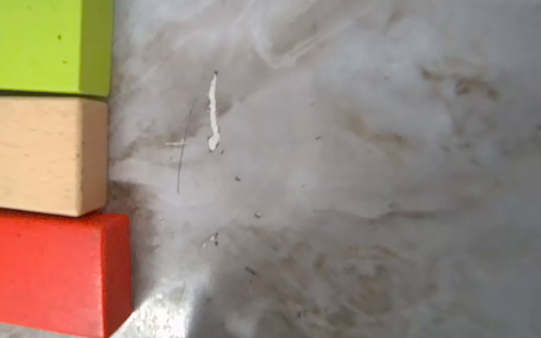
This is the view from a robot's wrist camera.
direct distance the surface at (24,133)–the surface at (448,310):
4.5 in
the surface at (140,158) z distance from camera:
3.9 in
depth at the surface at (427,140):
3.6 in
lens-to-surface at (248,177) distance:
3.8 in
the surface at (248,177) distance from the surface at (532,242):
2.5 in
